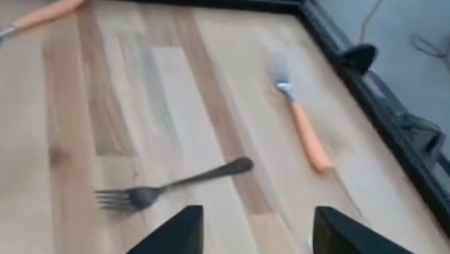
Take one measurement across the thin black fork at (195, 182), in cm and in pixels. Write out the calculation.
Actual size ≈ 15.9 cm
Edge pixels: (99, 205), (250, 169)
Size in the image = √((250 - 99)² + (205 - 169)²) = 155 px
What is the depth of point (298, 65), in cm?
62.0
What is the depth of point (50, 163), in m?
0.396
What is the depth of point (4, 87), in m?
0.442
